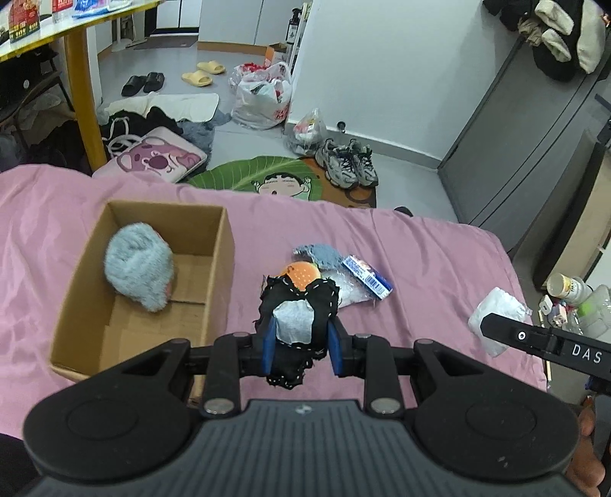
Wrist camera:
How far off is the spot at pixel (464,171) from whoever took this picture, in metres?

The distance between the lens and the spot at pixel (464,171) is 1.256 m.

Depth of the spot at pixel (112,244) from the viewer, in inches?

Seen from the camera, the spot at pixel (112,244) lies at a depth of 10.3 in.

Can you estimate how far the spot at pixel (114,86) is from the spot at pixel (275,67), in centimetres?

The distance separating the spot at pixel (275,67) and the spot at pixel (114,86) is roughly 112.3 cm.

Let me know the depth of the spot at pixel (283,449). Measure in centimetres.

The spot at pixel (283,449) has a depth from the camera of 4.7 cm.

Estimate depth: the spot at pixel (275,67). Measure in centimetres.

The z-distance from the camera to the spot at pixel (275,67) is 116.2 cm.

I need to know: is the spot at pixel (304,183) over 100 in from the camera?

no

